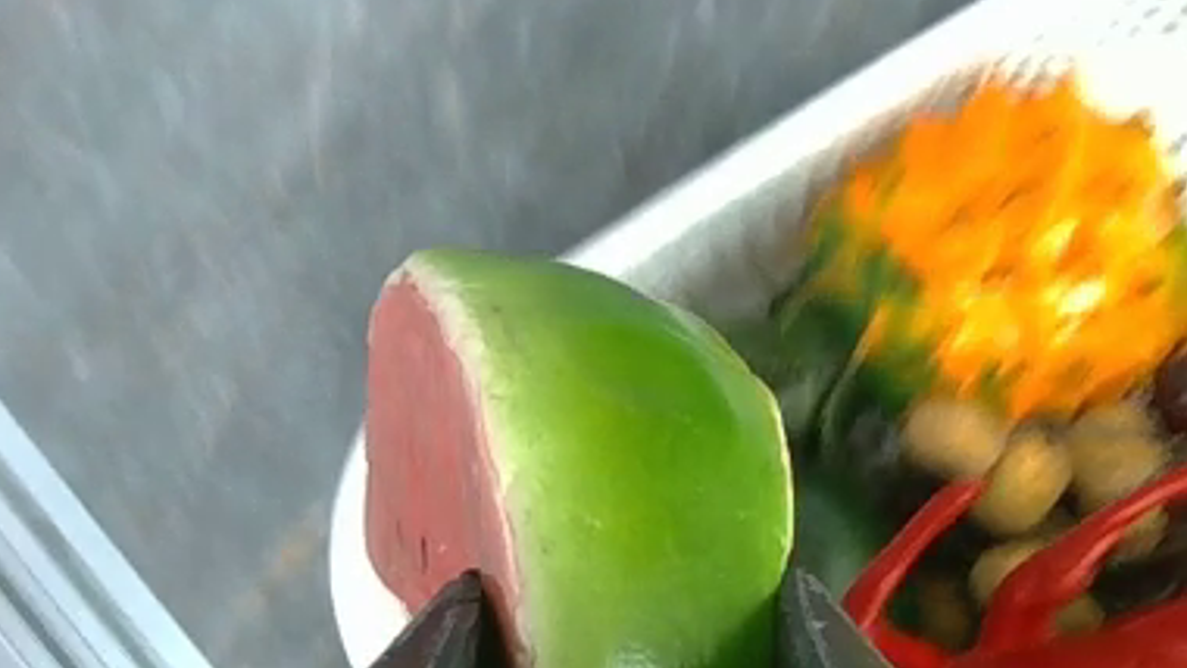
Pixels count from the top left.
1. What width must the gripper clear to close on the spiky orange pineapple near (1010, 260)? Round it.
10 cm
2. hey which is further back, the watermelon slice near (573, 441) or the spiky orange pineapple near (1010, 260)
the spiky orange pineapple
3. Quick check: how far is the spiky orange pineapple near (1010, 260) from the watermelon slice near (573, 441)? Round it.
22 cm
